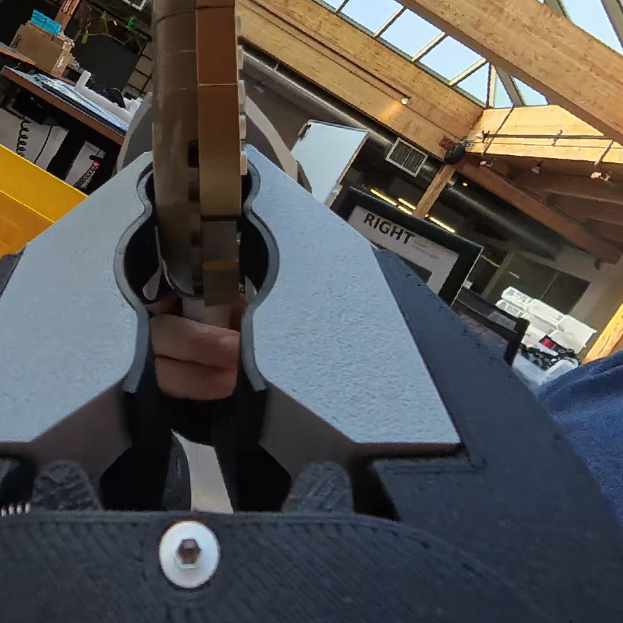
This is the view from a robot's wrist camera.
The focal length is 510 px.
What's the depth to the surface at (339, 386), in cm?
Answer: 7.7 centimetres
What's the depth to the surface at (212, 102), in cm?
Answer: 8.8 centimetres
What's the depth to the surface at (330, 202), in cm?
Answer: 306.1 centimetres
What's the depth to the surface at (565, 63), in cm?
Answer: 471.3 centimetres
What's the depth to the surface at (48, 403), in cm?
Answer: 6.7 centimetres
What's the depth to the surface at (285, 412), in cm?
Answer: 7.4 centimetres
